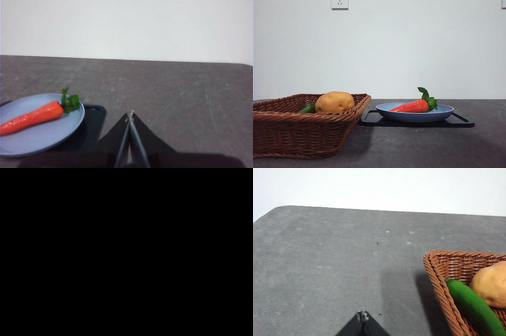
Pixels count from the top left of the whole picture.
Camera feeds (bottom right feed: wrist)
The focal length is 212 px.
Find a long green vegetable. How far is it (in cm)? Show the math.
Position in the image: (481, 312)
Edge pixels: (475, 328), (496, 315)
Apparent size = √((496 − 475)² + (328 − 315)²) = 25 px
Actual size ≈ 2.8 cm
Depth = focal length × actual size ÷ apparent size = 212 × 2.8 ÷ 25 = 23.7 cm
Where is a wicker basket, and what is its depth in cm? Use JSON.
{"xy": [451, 304], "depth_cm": 23.6}
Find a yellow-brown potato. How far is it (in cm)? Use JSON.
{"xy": [495, 283], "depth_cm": 28.4}
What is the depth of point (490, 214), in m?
0.74
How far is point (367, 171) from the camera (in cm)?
66.7
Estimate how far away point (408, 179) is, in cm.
67.9
